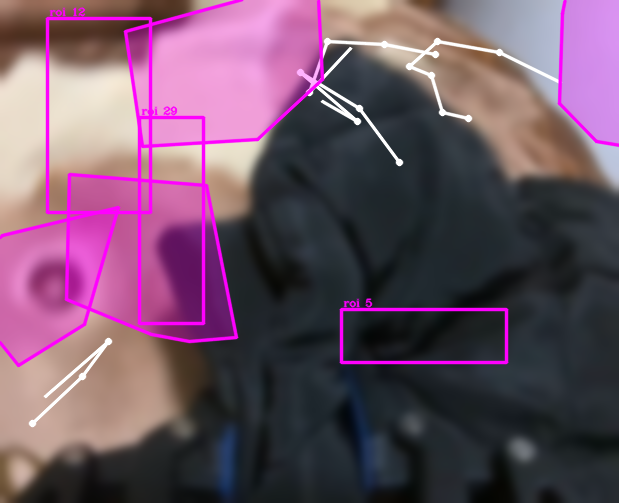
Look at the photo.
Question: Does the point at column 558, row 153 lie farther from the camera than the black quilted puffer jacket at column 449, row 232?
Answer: yes

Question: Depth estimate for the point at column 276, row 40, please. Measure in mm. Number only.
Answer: 346

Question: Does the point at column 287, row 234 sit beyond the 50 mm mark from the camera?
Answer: yes

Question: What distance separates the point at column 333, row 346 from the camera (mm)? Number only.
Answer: 89

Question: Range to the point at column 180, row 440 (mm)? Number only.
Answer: 69

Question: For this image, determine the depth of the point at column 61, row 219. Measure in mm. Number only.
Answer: 165

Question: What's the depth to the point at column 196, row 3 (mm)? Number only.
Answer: 313

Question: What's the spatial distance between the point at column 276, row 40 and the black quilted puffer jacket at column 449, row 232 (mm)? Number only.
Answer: 326

